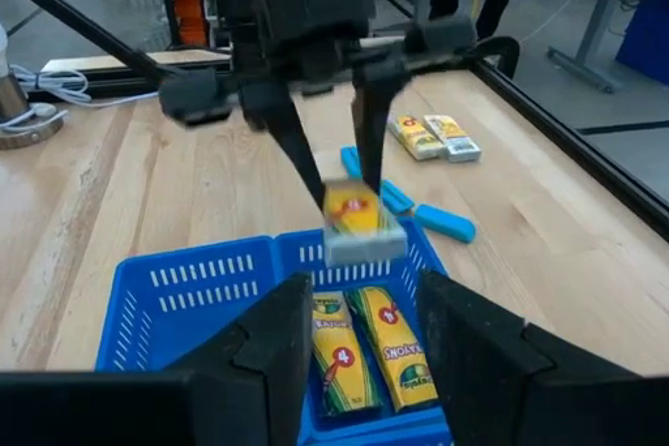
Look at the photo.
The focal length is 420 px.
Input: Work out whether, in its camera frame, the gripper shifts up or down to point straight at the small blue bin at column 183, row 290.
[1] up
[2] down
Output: 2
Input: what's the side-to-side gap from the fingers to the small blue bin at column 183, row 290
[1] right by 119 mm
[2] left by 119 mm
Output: 2
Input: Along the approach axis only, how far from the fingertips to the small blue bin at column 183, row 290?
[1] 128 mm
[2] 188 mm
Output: 2
